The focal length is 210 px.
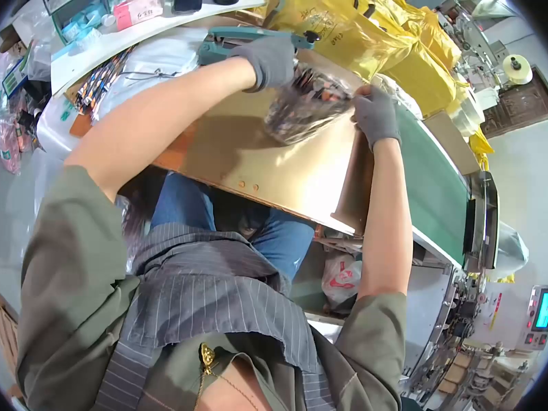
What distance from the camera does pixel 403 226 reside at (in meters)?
0.246

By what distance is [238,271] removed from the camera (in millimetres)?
379

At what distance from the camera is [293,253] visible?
0.543m

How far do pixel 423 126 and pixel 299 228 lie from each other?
0.613 meters

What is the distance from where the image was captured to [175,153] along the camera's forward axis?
17.42 inches

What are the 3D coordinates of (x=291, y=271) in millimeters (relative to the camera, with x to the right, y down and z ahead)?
(46, 171, 530)

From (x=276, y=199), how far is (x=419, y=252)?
601 millimetres

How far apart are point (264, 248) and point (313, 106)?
0.363 metres

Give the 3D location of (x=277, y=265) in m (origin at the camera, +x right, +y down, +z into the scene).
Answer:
(0.010, 0.151, 0.513)

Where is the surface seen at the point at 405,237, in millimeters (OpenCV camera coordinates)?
(183, 44, 247)

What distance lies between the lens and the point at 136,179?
2.737ft

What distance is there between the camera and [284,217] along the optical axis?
0.571 m

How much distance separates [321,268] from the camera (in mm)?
1127

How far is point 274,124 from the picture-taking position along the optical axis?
1.472ft

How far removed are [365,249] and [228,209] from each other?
0.801 meters

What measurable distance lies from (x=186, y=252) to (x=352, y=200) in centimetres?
44.5

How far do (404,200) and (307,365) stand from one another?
0.792 feet

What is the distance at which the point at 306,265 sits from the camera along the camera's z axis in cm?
119.0
